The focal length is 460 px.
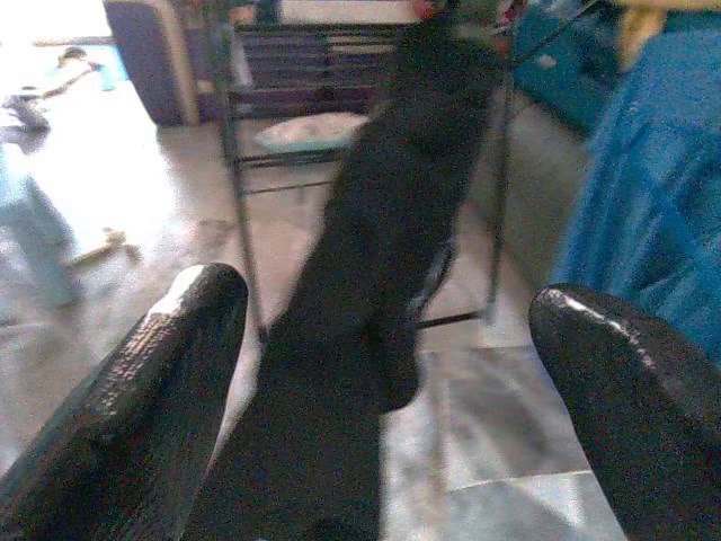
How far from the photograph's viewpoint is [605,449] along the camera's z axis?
7.4 cm

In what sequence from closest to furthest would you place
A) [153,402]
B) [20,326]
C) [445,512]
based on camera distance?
[153,402]
[445,512]
[20,326]

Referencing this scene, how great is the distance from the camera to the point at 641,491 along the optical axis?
0.066 m

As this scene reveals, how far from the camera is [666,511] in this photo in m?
0.062

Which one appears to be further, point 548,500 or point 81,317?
point 81,317

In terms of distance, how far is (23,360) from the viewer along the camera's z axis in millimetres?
925

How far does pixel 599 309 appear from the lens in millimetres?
79

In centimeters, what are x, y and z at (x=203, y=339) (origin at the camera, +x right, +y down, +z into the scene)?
(-2.7, 1.1, 7.5)

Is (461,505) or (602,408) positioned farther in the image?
(461,505)

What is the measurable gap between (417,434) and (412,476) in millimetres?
79

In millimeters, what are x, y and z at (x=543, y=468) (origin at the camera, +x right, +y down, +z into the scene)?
(328, 370, 852)

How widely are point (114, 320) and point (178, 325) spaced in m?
1.082

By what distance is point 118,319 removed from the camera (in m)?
1.014

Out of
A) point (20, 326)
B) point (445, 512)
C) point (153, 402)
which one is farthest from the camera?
point (20, 326)

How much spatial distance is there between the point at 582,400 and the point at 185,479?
6.7cm

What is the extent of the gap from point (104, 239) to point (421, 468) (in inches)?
38.24

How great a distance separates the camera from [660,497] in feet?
0.205

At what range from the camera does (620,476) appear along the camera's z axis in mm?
71

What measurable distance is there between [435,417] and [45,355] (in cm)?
79.8

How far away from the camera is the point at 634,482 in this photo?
0.067 m

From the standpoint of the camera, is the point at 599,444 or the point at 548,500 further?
the point at 548,500

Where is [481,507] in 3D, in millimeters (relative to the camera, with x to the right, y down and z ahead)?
(200, 416, 799)
